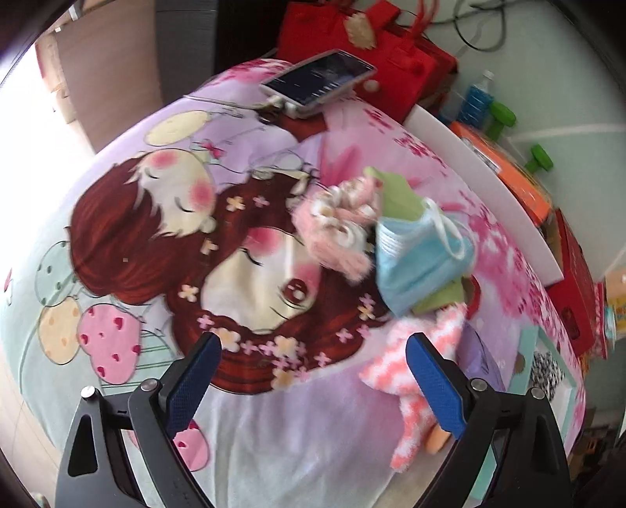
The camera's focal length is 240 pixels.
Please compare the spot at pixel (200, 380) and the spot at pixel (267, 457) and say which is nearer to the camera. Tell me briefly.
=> The spot at pixel (200, 380), by the look of it.
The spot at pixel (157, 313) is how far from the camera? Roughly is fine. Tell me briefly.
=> That's 14 cm.
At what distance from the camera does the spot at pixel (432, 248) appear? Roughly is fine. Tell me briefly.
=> Roughly 15 cm.
